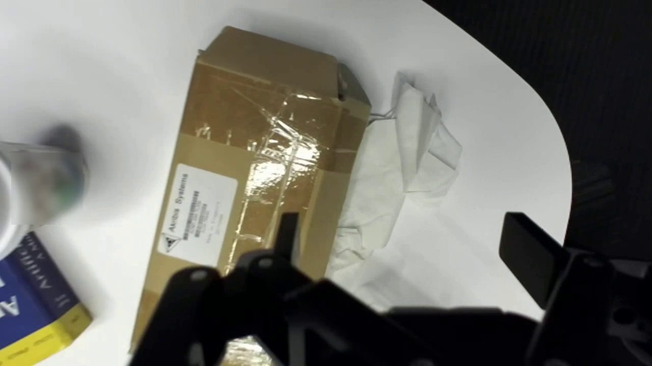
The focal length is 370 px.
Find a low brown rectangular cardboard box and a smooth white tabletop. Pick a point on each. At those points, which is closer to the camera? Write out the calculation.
Low brown rectangular cardboard box: pixel (259, 178), depth ≈ 29.8 cm
Smooth white tabletop: pixel (499, 132), depth ≈ 37.5 cm
Comparison: 29.8 < 37.5
Answer: low brown rectangular cardboard box
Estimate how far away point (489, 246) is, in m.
0.390
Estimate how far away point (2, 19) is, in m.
0.314
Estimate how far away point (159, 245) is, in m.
0.305
